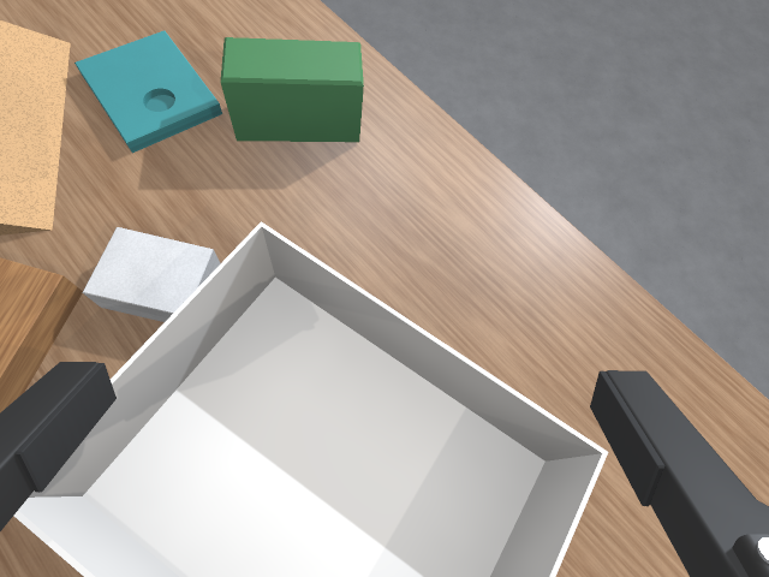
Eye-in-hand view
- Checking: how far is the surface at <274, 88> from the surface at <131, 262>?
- 100 mm
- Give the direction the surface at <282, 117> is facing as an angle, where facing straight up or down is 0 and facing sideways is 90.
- 90 degrees
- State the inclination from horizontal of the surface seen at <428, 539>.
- 0 degrees
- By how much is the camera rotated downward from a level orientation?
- 66 degrees
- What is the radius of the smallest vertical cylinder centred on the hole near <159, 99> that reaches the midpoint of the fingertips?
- 192 mm
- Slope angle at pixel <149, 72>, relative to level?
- 0 degrees
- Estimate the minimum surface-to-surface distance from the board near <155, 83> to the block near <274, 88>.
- 9 mm
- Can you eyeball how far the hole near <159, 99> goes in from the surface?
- 4 mm
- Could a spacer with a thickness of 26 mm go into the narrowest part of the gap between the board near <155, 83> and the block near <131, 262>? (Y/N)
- Y
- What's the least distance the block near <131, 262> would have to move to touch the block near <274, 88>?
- 70 mm
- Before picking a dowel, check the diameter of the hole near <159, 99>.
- 16 mm
